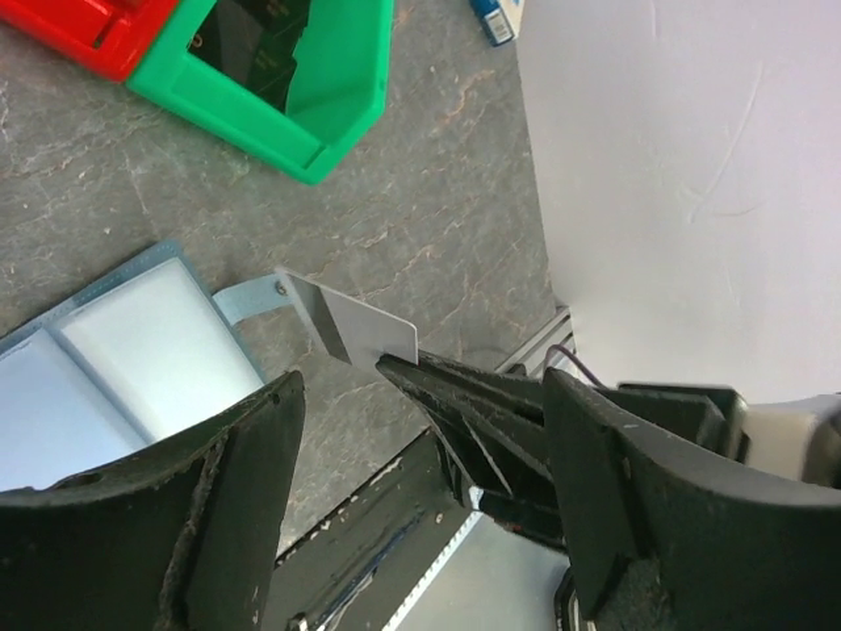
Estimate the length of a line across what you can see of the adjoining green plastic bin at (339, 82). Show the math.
True span ≈ 13.4 cm
Edges: (137, 92), (385, 92)
Span in pixels = 385 - 137 = 248 px
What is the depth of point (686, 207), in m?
0.671
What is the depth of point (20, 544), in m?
0.048
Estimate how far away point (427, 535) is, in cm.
46.3
